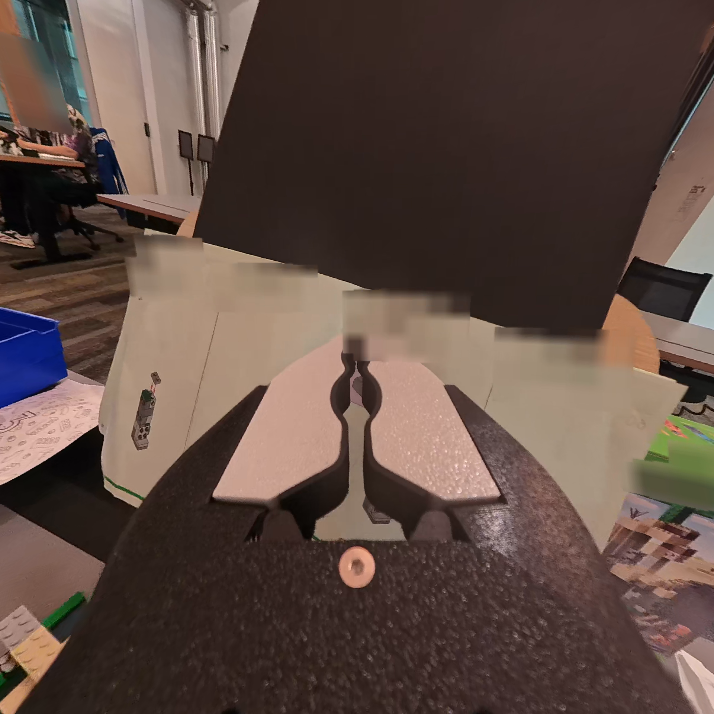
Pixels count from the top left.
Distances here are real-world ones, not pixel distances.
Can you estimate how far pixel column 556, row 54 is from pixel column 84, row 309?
275.0 cm

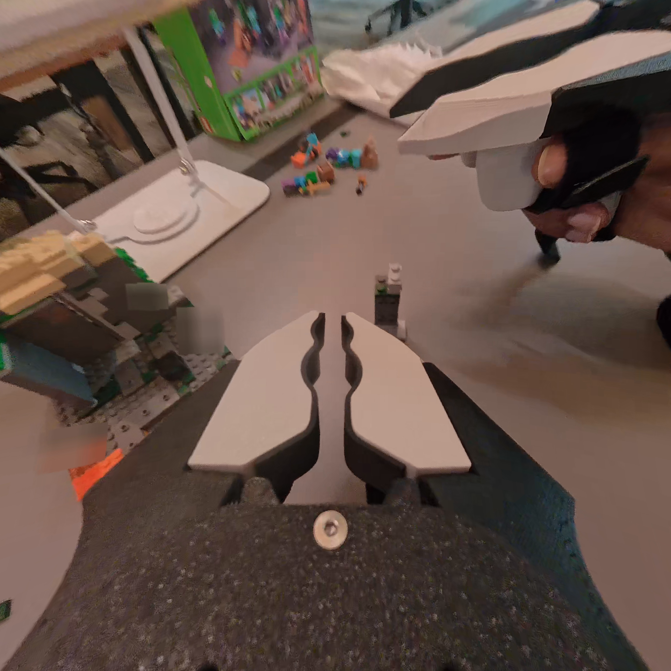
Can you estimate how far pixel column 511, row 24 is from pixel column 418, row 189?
19.1 cm

